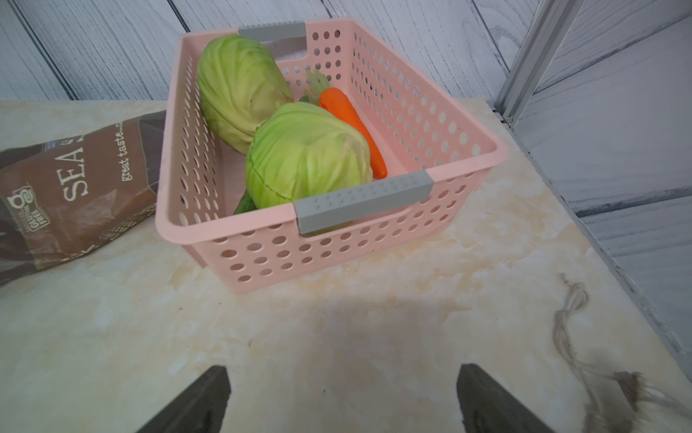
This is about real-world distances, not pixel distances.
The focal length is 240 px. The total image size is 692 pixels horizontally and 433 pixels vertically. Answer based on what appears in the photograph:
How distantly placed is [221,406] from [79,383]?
0.457 ft

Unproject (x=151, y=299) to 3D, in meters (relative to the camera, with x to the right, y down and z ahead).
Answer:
(-0.142, 0.047, 0.179)

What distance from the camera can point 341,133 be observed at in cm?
16.0

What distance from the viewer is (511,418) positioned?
6.6cm

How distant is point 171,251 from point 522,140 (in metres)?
0.442

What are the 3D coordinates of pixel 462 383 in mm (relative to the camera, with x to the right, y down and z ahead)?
(45, 53, 91)

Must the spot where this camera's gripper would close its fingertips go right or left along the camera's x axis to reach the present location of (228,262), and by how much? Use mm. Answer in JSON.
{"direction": "left", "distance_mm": 65}

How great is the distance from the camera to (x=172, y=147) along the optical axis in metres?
0.146

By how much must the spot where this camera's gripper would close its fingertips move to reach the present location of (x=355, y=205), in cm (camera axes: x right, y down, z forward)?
(0.6, -6.3, 3.1)

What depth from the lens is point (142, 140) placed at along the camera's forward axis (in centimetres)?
20.6

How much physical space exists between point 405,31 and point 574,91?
0.219 meters

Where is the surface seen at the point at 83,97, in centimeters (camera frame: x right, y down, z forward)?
(-38.5, -18.5, 36.0)

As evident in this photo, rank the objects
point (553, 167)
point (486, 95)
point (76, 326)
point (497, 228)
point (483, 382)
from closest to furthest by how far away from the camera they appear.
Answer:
point (483, 382) < point (76, 326) < point (497, 228) < point (553, 167) < point (486, 95)

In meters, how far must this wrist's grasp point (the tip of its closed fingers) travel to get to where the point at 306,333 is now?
0.078

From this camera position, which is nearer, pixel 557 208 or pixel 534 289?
pixel 534 289

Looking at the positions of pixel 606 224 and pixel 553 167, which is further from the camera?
pixel 553 167

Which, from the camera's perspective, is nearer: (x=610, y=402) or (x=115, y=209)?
(x=610, y=402)

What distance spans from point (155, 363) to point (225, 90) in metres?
0.197

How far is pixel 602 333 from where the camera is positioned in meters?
0.171

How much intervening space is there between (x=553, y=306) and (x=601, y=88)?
25.9cm

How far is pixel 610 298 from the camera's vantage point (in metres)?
0.186

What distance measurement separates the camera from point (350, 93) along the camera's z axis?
1.123ft

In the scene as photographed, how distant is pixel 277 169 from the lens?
0.497ft

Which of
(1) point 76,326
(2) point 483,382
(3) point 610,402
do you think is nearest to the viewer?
(2) point 483,382

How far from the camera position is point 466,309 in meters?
0.179

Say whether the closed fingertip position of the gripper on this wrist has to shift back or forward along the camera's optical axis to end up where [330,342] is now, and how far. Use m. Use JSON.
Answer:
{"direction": "forward", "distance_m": 0.069}

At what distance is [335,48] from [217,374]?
337mm
